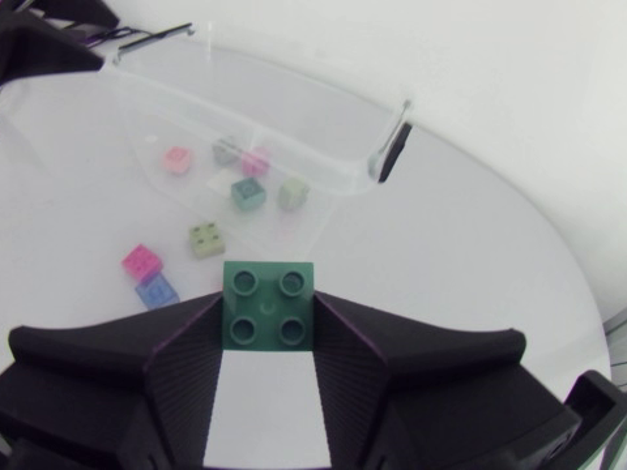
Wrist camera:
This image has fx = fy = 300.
Find the depth of point (x=217, y=346). (Unit: centimeters) Answer in JSON. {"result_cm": 8.7}
Find the depth of point (x=154, y=197). (Unit: centimeters) Answer in JSON. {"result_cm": 33.2}
Find the depth of point (x=214, y=90). (Unit: centimeters) Answer in JSON. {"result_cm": 36.4}
Find the depth of point (x=410, y=282). (Unit: centimeters) Answer in JSON. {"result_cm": 34.2}
Find the depth of point (x=307, y=304). (Unit: centimeters) Answer in JSON. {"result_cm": 9.9}
Find the depth of point (x=280, y=217). (Unit: centimeters) Answer in JSON. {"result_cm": 24.5}
